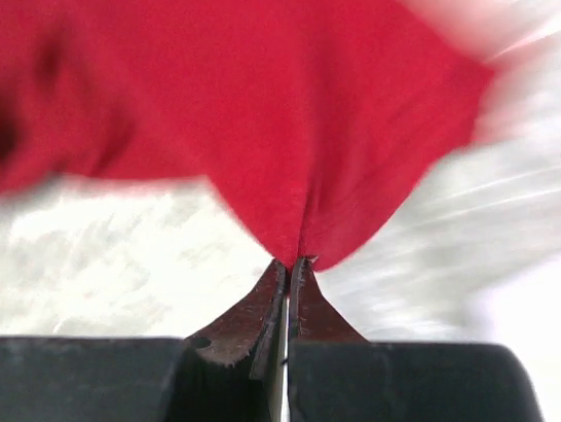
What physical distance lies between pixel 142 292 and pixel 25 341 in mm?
319

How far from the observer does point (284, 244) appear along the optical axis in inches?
12.64

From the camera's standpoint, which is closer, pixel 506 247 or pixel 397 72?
pixel 397 72

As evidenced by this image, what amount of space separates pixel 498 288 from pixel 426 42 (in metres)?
0.21

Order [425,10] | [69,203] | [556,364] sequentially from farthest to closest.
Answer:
[556,364] → [69,203] → [425,10]

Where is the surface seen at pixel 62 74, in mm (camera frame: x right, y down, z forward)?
(-155, -97, 296)

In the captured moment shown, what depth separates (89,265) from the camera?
33.1 cm

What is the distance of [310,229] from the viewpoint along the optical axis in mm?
323

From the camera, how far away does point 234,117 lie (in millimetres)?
302

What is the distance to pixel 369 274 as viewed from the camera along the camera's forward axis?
13.07 inches

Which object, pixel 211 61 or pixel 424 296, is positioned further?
pixel 424 296

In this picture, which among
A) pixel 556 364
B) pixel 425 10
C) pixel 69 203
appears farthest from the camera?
pixel 556 364

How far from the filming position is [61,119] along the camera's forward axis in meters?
0.30

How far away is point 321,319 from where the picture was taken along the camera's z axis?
88 millimetres

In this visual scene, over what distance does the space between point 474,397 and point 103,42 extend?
0.32m

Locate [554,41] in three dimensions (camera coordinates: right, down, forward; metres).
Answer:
(0.207, -0.128, 0.292)

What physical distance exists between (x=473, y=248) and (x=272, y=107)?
0.655 ft

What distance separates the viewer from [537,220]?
32.2 centimetres

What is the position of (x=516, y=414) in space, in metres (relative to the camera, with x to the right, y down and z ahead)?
(0.018, 0.015, 0.029)

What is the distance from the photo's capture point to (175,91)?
0.30m

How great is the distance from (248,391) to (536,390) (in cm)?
41.6

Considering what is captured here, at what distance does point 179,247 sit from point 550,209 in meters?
0.31
